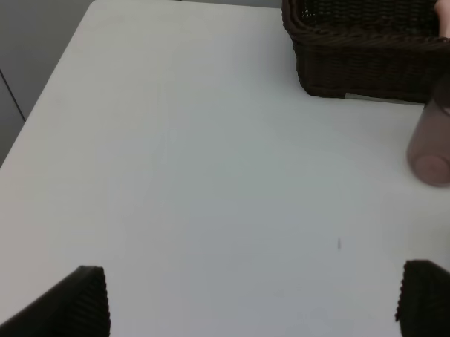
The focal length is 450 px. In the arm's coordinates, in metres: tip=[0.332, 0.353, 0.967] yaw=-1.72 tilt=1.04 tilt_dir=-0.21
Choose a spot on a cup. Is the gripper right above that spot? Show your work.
Cup: pixel (441, 149)
Spot straight below the gripper: below the picture
Offset right in the picture: about 0.201 m
Offset up in the picture: about 0.209 m
Picture right, in the arm's axes = (cos(yaw), sin(yaw)) = (cos(-1.72), sin(-1.72)) = (-0.149, -0.989)
Picture up, in the arm's axes = (-sin(yaw), cos(yaw)) = (0.989, -0.149)
Move = offset right * picture right + offset up * picture up = 0.201 * (-0.149, -0.989) + 0.209 * (0.989, -0.149) = (0.177, -0.230) m
Goal = tip + move = (0.332, 0.353) + (0.177, -0.230) = (0.509, 0.123) m
Length of the move = sqrt(0.177^2 + (-0.230)^2) = 0.290 m
Lined up (within 0.02 m)? 0.290 >= 0.02, so no
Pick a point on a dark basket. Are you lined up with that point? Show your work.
Dark basket: pixel (365, 40)
Spot straight below the gripper: below the picture
Offset right in the picture: about 0.138 m
Offset up in the picture: about 0.316 m
Picture right, in the arm's axes = (cos(yaw), sin(yaw)) = (cos(-1.72), sin(-1.72)) = (-0.149, -0.989)
Picture up, in the arm's axes = (-sin(yaw), cos(yaw)) = (0.989, -0.149)
Move = offset right * picture right + offset up * picture up = 0.138 * (-0.149, -0.989) + 0.316 * (0.989, -0.149) = (0.292, -0.184) m
Goal = tip + move = (0.332, 0.353) + (0.292, -0.184) = (0.624, 0.169) m
Length of the move = sqrt(0.292^2 + (-0.184)^2) = 0.345 m
Lined up (within 0.02 m)? 0.345 >= 0.02, so no
